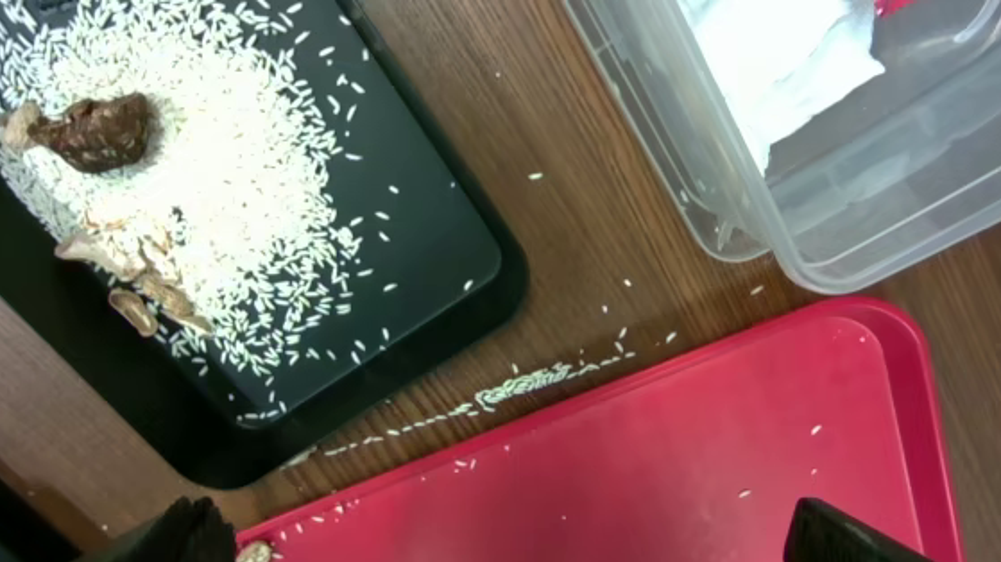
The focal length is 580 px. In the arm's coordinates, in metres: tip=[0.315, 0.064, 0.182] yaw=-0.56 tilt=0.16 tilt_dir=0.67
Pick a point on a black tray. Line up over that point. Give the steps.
Black tray: at (169, 401)
Where the gripper would land: (487, 272)
Gap right in the image ≈ -0.151 m
Gap up in the image ≈ -0.060 m
Image right, in the arm's axes = (cos(yaw), sin(yaw)) = (cos(-0.56), sin(-0.56)) = (0.847, -0.531)
Image up, in the arm's axes = (-sin(yaw), cos(yaw)) = (0.531, 0.847)
Move = gap right × image right + gap up × image up = -0.151 × (0.847, -0.531) + (-0.060) × (0.531, 0.847) = (-0.160, 0.029) m
New position = tip + move = (0.315, 0.064) + (-0.160, 0.029) = (0.155, 0.093) m
Distance to move = √((-0.160)² + 0.029²) = 0.163 m
Already lined up (within 0.02 m)? 0.163 ≥ 0.02, so no
